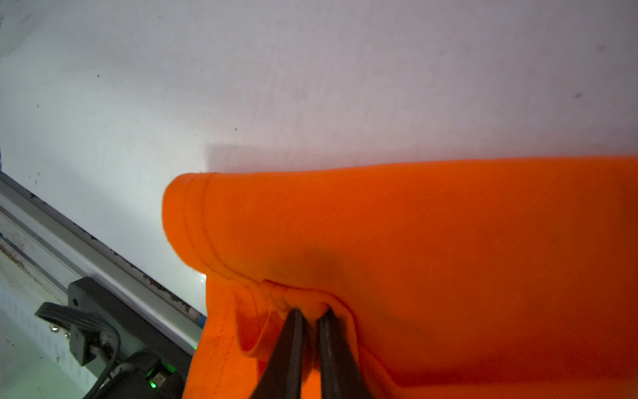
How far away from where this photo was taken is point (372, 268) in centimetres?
7.2

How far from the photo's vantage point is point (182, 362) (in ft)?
0.453

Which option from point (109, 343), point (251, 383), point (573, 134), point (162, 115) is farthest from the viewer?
point (109, 343)

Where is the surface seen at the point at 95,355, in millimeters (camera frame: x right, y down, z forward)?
(-159, 108, 162)

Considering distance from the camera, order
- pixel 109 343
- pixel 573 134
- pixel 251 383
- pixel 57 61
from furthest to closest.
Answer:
pixel 109 343 → pixel 57 61 → pixel 251 383 → pixel 573 134

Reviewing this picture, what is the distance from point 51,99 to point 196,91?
0.396 feet

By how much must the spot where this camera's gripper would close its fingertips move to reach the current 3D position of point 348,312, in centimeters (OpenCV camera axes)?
(1.2, -1.3, -1.8)

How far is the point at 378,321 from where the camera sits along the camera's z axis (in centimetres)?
7.6

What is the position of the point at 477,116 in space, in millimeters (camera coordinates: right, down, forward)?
(50, -23, 68)

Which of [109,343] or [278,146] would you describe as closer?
[278,146]

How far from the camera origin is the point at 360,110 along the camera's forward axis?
0.079 metres

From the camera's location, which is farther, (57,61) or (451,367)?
(57,61)

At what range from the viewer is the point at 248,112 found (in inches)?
3.73

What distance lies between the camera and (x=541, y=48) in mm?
61

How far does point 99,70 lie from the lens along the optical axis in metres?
0.121

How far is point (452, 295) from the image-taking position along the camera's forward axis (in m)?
0.069

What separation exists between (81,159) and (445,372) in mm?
218

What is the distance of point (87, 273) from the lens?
0.168 metres

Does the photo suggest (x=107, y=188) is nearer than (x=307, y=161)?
No

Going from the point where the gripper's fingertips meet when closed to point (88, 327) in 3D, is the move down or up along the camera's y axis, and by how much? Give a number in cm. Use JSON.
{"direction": "down", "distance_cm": 3.4}

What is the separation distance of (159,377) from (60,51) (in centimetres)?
18.6

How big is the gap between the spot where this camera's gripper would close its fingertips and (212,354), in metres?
0.049

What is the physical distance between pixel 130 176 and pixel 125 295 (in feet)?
0.283

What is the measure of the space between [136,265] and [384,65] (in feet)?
0.575

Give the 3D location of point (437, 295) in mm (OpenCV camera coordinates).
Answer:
(39, 29, 70)

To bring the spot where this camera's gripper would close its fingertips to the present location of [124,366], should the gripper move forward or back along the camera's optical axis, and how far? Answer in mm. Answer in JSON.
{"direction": "forward", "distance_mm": 40}
